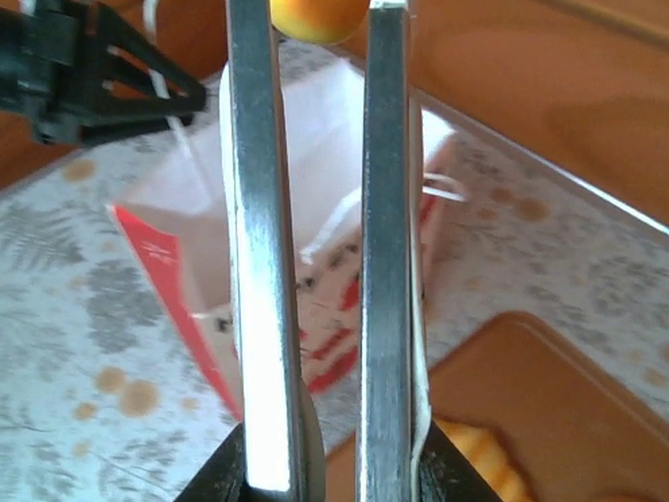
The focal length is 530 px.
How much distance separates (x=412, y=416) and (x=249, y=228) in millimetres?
36

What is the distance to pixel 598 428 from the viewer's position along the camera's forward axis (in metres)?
0.478

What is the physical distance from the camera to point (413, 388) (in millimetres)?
76

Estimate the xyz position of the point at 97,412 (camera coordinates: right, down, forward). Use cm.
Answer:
(-23.6, 16.1, 50.9)

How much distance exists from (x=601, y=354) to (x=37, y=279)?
0.633 m

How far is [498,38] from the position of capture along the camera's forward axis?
2.217ft

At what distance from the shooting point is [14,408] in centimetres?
51.4

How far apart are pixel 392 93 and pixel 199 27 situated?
85.6 centimetres

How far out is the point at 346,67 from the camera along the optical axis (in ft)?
1.316

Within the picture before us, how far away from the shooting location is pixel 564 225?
63.0 cm

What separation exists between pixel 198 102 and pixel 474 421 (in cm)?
36.6

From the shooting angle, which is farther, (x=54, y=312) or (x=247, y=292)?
(x=54, y=312)

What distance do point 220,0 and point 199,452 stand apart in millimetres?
692

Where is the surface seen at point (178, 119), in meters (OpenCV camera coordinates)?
(-0.103, -0.087, 0.346)

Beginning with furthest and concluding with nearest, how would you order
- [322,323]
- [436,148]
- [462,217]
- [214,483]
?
[462,217] → [322,323] → [436,148] → [214,483]

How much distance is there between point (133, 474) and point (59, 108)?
1.123 ft

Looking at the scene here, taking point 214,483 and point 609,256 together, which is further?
point 609,256

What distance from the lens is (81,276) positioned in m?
0.611

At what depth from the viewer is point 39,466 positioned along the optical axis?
47.8 cm

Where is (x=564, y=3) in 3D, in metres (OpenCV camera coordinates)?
(0.254, -0.273, 0.591)

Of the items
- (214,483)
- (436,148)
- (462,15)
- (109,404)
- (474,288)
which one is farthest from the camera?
(462,15)

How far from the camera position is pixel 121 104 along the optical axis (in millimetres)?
299

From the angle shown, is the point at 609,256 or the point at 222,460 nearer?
the point at 222,460
